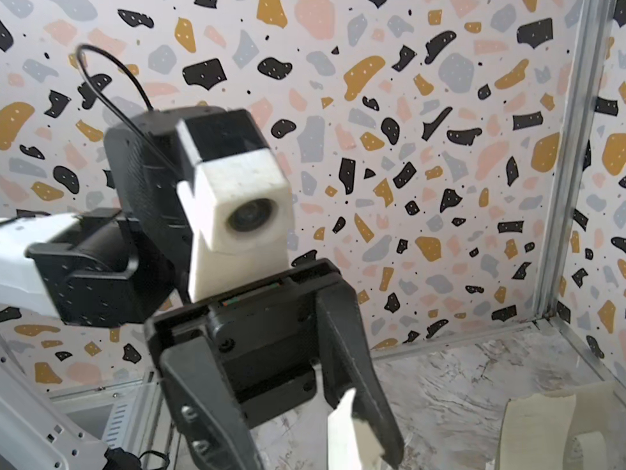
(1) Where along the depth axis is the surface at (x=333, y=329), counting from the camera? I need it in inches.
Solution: 8.5 inches.
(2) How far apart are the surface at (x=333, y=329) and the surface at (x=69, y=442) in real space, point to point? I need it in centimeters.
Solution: 40.2 centimeters.
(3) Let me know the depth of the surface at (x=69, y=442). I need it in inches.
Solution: 18.4 inches.
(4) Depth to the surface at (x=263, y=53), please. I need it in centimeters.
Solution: 64.0 centimeters.
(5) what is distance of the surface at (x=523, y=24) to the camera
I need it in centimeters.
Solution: 64.2 centimeters.
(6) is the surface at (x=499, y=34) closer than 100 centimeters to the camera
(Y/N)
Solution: Y.
